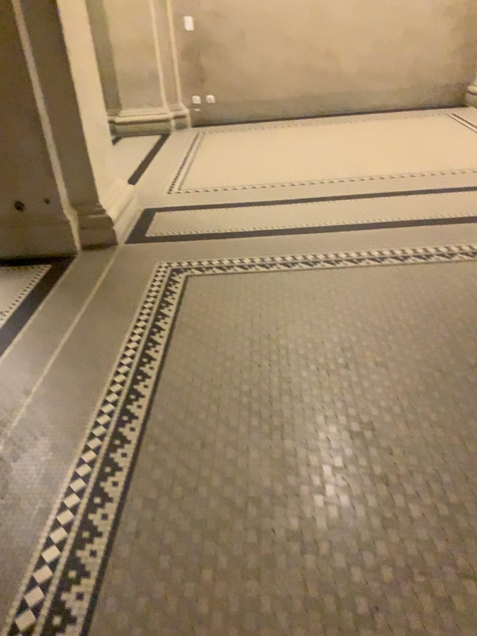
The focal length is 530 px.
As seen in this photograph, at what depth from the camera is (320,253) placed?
309 cm

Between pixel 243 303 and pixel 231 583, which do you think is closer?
pixel 231 583

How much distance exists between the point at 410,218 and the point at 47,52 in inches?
95.8

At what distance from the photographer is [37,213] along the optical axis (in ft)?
10.9

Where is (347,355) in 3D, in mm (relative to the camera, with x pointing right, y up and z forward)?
(462, -185, 2199)

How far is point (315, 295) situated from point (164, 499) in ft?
4.52

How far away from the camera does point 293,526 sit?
1494 mm

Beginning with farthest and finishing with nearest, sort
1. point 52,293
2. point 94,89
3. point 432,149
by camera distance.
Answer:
point 432,149
point 94,89
point 52,293

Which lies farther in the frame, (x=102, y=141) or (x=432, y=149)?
(x=432, y=149)

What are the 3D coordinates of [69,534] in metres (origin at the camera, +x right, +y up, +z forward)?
(-0.49, -0.65, 1.53)

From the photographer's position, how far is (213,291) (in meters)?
2.77

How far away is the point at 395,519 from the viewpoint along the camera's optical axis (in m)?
1.49

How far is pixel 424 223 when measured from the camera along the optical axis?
3377mm

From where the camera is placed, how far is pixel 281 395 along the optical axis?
2008mm

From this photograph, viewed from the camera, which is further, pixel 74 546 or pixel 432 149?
pixel 432 149

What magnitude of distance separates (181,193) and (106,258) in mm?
1247

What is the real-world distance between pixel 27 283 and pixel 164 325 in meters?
1.04

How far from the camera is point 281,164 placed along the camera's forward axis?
187 inches

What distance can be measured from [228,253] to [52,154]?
124 cm

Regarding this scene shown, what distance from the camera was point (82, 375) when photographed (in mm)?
2211

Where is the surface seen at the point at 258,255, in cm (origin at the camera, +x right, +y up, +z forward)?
(12, 33, 312)

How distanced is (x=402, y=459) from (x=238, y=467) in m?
0.53

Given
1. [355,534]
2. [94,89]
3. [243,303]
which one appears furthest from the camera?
[94,89]
